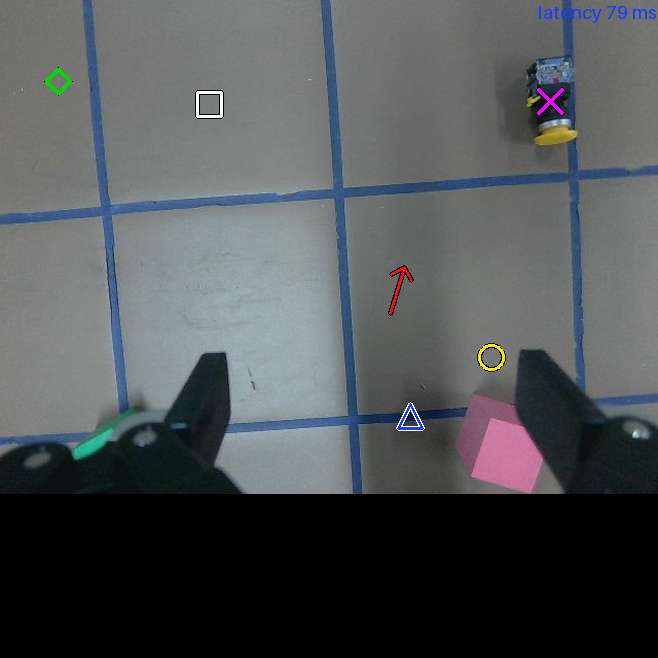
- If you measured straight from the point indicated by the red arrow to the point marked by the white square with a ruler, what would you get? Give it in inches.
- 10.1 inches.
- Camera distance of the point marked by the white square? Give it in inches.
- 19.1 inches.
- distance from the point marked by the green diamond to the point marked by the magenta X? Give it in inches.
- 19.1 inches.
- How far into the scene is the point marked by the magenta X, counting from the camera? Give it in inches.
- 17.9 inches.
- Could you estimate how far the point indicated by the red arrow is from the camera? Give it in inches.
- 19.5 inches.
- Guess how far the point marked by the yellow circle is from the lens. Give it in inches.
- 19.7 inches.
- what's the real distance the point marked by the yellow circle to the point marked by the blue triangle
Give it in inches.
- 4.1 inches.
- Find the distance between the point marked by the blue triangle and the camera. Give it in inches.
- 19.9 inches.
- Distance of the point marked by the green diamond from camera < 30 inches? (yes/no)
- Yes.
